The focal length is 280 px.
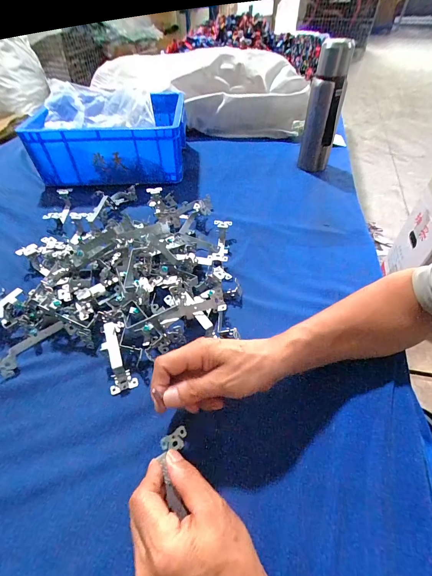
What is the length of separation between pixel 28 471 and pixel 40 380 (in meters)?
0.101

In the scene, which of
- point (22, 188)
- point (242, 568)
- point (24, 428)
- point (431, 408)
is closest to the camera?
point (242, 568)

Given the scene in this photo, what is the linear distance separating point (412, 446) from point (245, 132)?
82.6cm

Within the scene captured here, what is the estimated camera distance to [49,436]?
1.036 ft

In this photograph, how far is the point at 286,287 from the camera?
17.68 inches

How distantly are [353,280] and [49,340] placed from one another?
46.8 cm

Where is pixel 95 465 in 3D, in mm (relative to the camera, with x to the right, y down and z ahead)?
(-128, 189, 296)

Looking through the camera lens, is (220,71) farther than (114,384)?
Yes

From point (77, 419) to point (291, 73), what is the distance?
37.51 inches

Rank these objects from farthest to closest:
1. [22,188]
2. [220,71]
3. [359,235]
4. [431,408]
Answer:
[431,408] > [220,71] > [22,188] > [359,235]

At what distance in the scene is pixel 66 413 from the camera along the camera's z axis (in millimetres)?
330

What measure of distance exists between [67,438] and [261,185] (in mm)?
626

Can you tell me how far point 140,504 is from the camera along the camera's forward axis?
8.31 inches

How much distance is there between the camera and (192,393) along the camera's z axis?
268 mm

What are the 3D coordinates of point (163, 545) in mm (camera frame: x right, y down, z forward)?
(-36, 177, 192)

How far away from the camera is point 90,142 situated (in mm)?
569

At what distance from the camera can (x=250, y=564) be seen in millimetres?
204

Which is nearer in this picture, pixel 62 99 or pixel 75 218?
pixel 75 218

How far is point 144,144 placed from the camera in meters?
0.577

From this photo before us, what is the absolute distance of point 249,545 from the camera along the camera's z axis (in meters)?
0.214

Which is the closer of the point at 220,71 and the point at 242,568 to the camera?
the point at 242,568

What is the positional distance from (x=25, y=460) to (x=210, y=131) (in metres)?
0.847

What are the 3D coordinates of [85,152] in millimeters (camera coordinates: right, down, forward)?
(-276, -286, 588)
